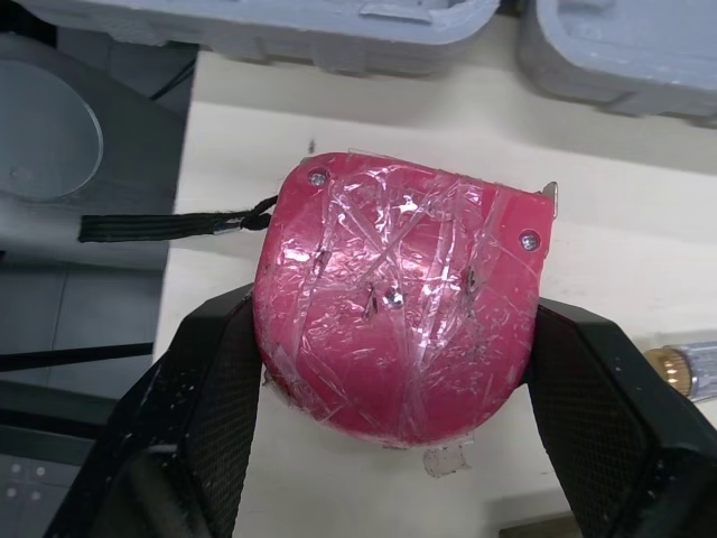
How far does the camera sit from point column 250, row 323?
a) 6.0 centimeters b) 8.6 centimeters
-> b)
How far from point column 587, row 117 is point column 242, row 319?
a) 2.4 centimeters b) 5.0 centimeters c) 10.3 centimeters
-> c)
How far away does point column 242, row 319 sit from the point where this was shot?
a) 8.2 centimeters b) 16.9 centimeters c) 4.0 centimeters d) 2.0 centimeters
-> a)
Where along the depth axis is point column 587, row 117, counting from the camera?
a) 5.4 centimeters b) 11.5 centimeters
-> b)
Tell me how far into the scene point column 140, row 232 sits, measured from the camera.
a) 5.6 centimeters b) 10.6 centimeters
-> b)
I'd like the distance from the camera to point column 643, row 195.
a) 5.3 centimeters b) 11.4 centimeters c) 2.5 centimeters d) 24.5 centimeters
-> b)
